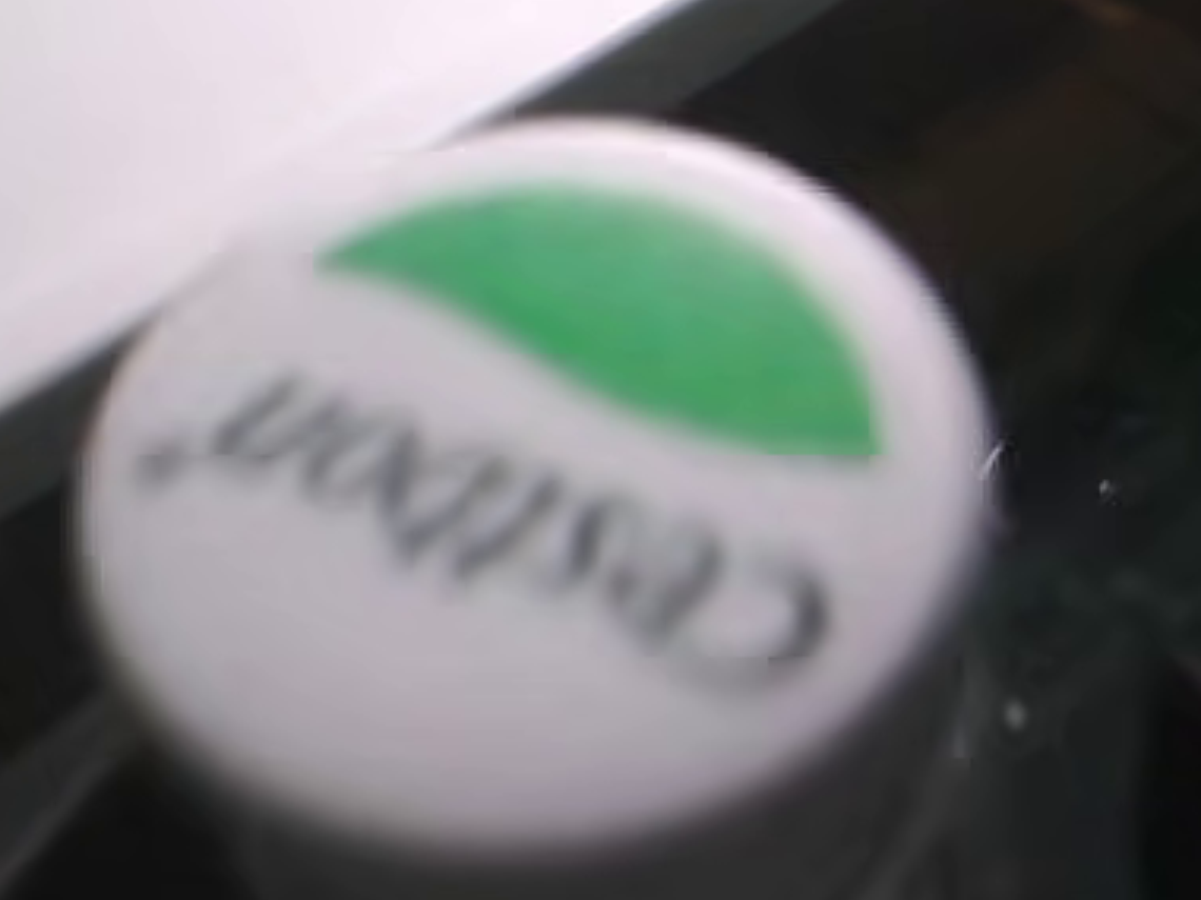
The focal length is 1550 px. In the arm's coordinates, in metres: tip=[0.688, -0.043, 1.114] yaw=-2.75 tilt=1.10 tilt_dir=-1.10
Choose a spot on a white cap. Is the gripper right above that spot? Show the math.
White cap: at (396, 475)
Going straight down, the gripper lands at: (696, 762)
Offset right in the picture ≈ -0.008 m
Offset up in the picture ≈ -0.011 m, ignoring height (the point only appears above the landing spot because of the viewpoint)
Picture right, in the arm's axes = (cos(yaw), sin(yaw)) = (cos(-2.75), sin(-2.75)) = (-0.924, -0.382)
Picture up, in the arm's axes = (-sin(yaw), cos(yaw)) = (0.382, -0.924)
Move = offset right · picture right + offset up · picture up = -0.008 · (-0.924, -0.382) + (-0.011) · (0.382, -0.924) = (0.003, 0.013) m
Target = tip + move = (0.688, -0.043) + (0.003, 0.013) = (0.691, -0.030) m
Distance to move = √(0.003² + 0.013²) = 0.013 m
Lined up (within 0.02 m)? 0.013 < 0.02, so yes
